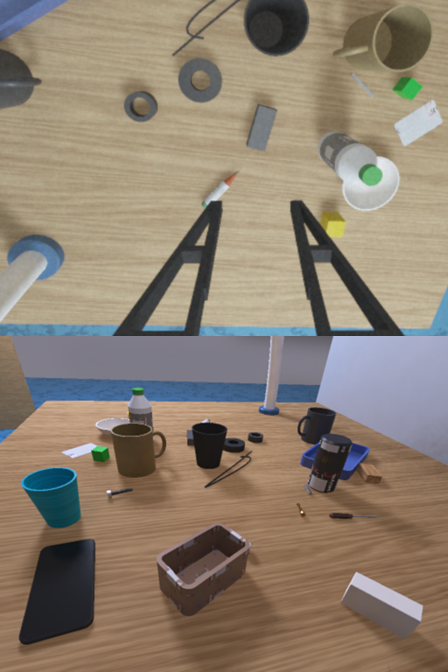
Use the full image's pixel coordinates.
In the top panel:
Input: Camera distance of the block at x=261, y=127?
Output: 464 millimeters
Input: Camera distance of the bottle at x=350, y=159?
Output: 391 millimeters
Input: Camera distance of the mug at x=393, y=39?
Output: 420 millimeters
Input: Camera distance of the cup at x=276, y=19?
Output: 416 millimeters
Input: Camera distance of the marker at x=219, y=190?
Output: 515 millimeters
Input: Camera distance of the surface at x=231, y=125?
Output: 485 millimeters
